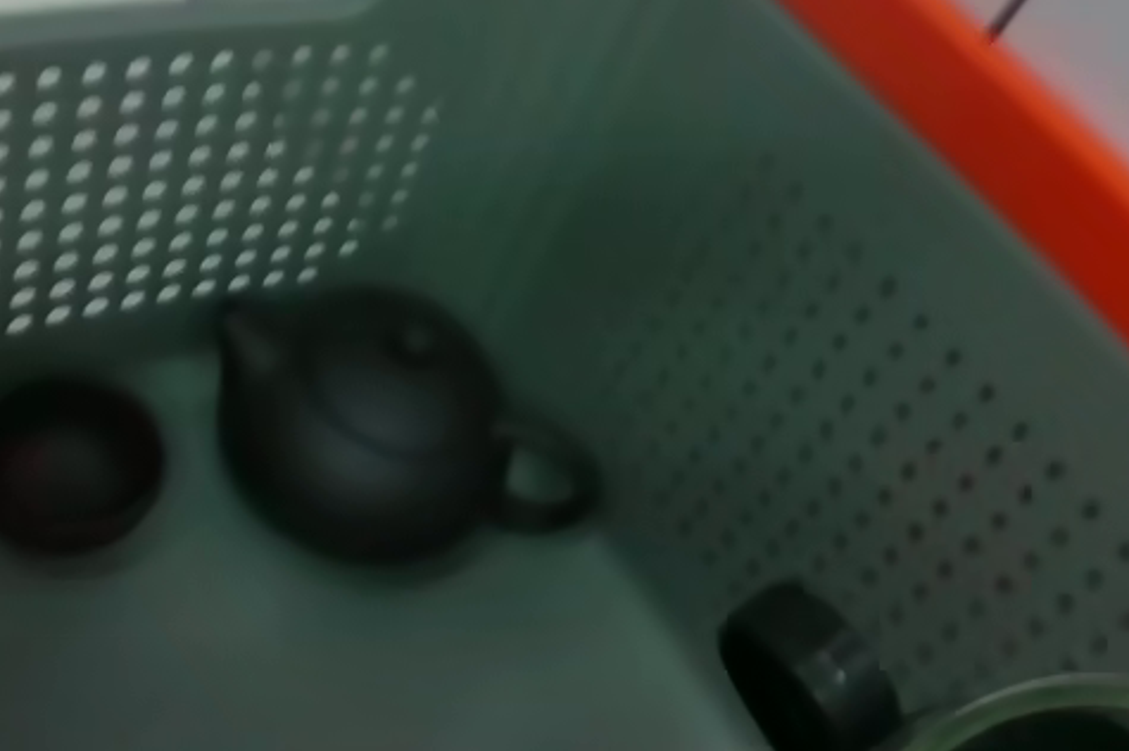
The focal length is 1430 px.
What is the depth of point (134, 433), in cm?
38.0
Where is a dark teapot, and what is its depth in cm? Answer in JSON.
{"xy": [371, 443], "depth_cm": 36.4}
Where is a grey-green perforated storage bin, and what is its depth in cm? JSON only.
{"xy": [569, 120], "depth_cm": 39.5}
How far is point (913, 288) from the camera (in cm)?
32.1
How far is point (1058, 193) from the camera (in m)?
0.29
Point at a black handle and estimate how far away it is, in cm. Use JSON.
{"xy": [526, 440], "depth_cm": 40.5}
